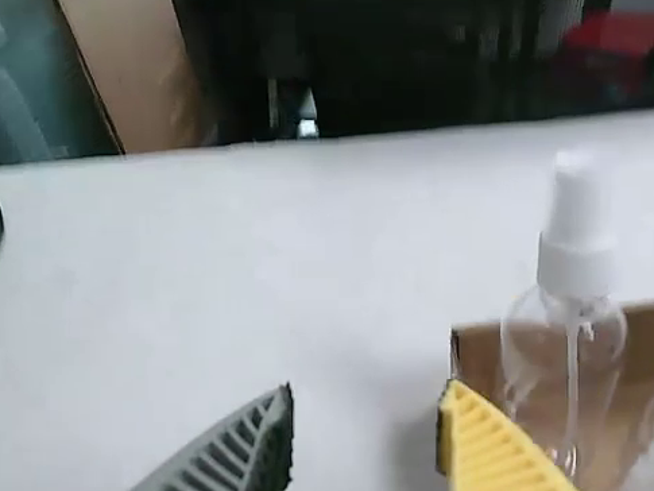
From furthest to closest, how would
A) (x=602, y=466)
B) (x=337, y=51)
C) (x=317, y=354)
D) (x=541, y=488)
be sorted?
1. (x=337, y=51)
2. (x=317, y=354)
3. (x=602, y=466)
4. (x=541, y=488)

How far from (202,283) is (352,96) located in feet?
1.240

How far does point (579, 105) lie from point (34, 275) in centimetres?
55.6

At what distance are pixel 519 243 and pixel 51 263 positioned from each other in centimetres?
32.4

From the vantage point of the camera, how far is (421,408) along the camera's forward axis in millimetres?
298

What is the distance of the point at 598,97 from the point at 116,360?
1.833ft

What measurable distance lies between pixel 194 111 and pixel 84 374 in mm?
1250

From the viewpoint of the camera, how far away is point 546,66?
0.634 metres

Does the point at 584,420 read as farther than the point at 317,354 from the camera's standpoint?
No

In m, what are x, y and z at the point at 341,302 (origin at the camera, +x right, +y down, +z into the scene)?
(0.009, 0.035, 0.367)

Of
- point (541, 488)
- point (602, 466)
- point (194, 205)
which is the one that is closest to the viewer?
point (541, 488)

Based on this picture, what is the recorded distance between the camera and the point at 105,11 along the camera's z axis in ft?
3.795

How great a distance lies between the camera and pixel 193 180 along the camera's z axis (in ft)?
1.678

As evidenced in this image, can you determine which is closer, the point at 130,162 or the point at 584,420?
the point at 584,420

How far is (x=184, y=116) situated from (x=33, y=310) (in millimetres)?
1113

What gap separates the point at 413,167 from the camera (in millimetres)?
479

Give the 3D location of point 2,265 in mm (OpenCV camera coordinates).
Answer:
(-234, 14, 445)

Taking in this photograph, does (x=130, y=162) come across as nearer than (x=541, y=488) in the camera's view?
No

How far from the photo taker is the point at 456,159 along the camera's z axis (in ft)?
1.572

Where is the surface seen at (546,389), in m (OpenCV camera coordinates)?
(0.077, 0.050, 0.211)

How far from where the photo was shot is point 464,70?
647 millimetres

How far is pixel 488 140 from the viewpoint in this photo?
19.46 inches

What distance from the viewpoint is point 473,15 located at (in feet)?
1.947
